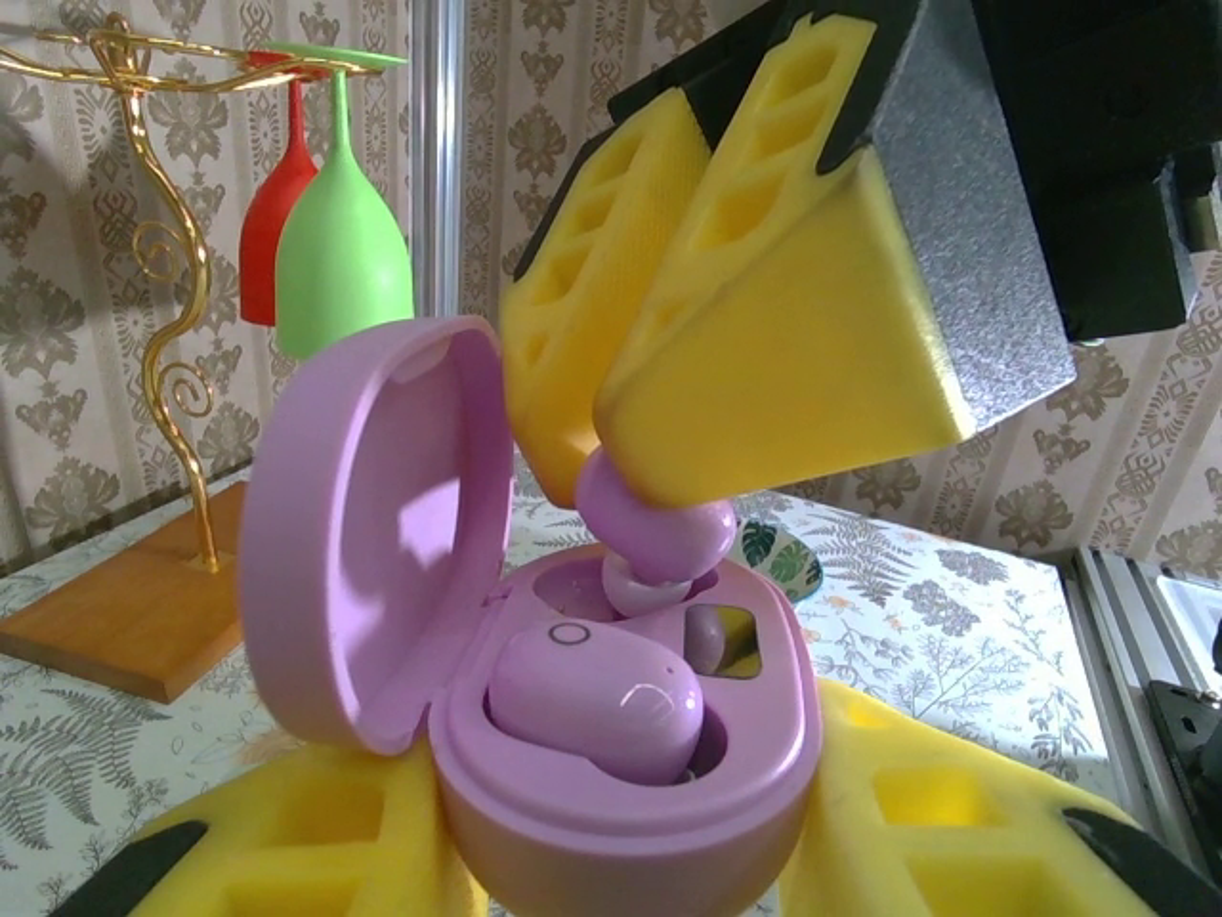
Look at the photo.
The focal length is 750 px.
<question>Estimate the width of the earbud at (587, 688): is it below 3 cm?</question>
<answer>yep</answer>
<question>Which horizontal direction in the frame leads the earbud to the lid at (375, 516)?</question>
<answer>left</answer>
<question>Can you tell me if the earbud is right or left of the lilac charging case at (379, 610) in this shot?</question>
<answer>right</answer>
